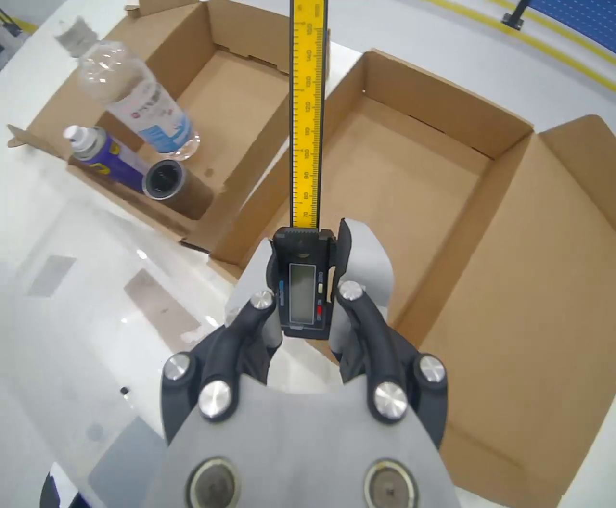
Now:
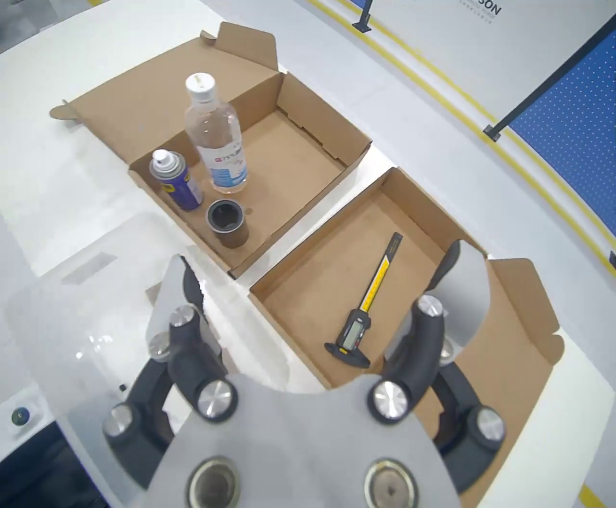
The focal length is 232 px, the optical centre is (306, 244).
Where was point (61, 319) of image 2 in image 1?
[59, 334]
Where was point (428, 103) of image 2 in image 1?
[426, 11]
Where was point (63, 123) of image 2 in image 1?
[23, 150]
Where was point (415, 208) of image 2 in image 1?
[413, 100]
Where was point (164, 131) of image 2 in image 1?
[94, 114]
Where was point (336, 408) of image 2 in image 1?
on the gripper
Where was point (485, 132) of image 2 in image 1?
[504, 22]
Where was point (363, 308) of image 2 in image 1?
hidden
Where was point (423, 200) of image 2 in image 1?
[419, 82]
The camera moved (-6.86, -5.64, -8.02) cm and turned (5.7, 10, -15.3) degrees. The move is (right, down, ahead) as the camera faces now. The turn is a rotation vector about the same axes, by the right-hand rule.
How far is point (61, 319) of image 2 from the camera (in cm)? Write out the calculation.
Match in image 1: (59, 334)
Lens distortion: too large to triangulate
Depth by eye ≈ 29.8 cm
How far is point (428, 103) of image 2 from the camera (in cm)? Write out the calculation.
Match in image 1: (426, 11)
Lens distortion: too large to triangulate
Depth by eye ≈ 177.9 cm
